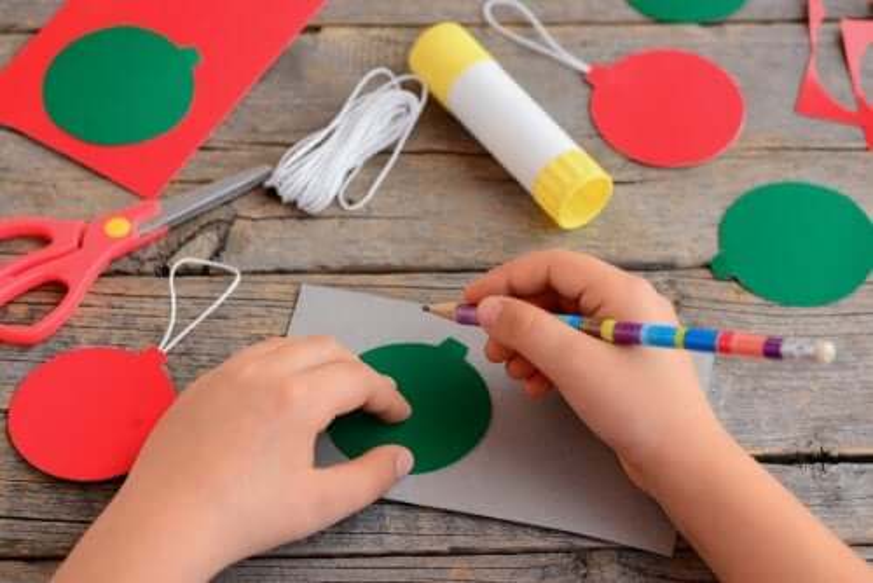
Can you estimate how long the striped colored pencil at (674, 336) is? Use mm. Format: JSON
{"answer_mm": 152}
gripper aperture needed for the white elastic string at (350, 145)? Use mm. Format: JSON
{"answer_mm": 35}
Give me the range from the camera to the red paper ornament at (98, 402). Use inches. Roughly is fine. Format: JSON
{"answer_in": 29}
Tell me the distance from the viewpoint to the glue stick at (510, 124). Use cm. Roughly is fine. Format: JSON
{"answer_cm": 80}
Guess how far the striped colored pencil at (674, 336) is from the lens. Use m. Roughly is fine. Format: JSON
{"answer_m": 0.67}
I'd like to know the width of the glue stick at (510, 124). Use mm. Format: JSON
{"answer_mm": 30}
